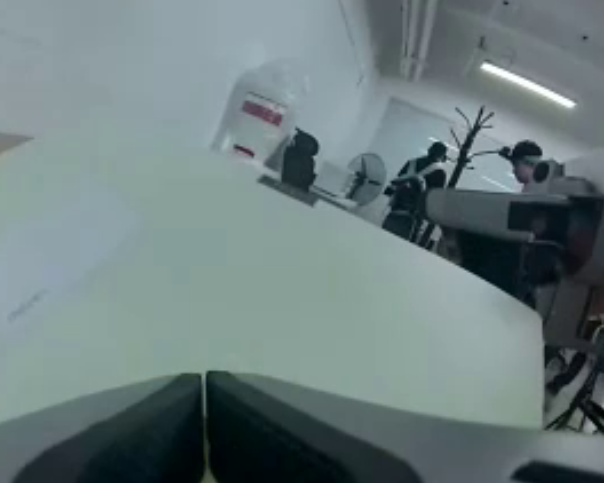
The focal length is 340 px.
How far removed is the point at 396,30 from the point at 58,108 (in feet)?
16.108

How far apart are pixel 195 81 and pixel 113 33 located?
483 mm

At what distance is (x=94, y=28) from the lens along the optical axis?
695mm

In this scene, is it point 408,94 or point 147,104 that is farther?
point 408,94

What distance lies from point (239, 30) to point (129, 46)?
2.099 ft

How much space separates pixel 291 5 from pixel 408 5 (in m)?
1.875

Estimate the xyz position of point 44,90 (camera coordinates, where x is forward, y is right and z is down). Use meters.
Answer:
(0.652, -0.633, -0.382)

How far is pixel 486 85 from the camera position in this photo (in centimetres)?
481.0

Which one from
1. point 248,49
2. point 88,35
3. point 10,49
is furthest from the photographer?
point 248,49

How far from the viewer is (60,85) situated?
0.690 m

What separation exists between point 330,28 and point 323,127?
114.3cm

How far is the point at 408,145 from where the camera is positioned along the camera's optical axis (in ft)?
17.060

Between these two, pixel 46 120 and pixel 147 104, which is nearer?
pixel 46 120

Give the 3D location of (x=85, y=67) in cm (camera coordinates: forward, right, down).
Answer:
(73.6, -56.8, -47.8)

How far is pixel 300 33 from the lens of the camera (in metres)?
1.895

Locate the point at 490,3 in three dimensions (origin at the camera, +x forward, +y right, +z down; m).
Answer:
(3.607, 2.460, -2.712)

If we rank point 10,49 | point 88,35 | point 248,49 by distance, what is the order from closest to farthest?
1. point 10,49
2. point 88,35
3. point 248,49

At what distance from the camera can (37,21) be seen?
0.537 metres

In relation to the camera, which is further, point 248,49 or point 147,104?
point 248,49

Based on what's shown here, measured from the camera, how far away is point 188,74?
117.0 cm

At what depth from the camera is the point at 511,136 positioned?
193.03 inches

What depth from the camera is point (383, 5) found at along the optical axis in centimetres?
334.3

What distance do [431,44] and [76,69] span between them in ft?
17.598
